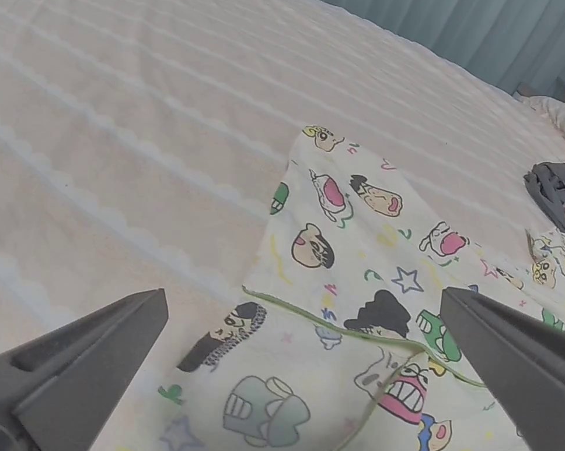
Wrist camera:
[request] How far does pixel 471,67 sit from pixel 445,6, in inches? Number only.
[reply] 13.6
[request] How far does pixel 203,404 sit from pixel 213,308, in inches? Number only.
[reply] 2.4
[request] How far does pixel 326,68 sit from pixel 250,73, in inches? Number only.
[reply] 7.0
